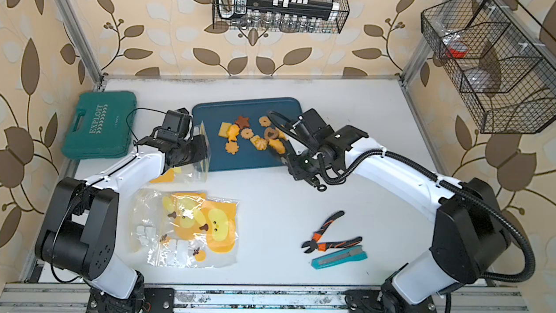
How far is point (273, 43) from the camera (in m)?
1.15
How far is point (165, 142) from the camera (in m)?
0.69
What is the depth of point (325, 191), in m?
0.78
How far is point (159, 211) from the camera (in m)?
0.88
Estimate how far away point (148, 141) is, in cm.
68.1
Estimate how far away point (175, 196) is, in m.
0.89
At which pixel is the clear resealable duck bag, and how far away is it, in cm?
(194, 173), 91.2 cm
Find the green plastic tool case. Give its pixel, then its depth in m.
(103, 122), 1.036 m
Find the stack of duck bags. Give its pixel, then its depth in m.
(181, 229), 0.854 m
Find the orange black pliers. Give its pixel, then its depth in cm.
(315, 244), 83.6 cm
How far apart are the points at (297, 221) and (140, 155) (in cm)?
48.9
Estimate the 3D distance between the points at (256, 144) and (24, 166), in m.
0.65
